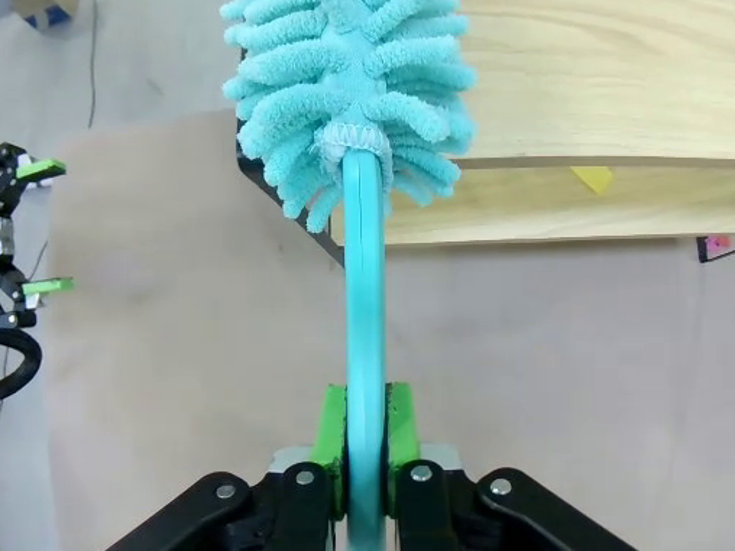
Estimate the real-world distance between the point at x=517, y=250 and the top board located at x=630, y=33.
34.6 centimetres
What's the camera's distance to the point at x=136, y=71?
156.5 centimetres
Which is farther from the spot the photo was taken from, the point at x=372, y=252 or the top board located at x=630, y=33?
the top board located at x=630, y=33
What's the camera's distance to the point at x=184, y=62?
155.0 centimetres
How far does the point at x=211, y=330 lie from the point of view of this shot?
55.3 centimetres
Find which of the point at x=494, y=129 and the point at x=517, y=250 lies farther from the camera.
the point at x=517, y=250
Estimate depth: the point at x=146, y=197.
57.6 centimetres
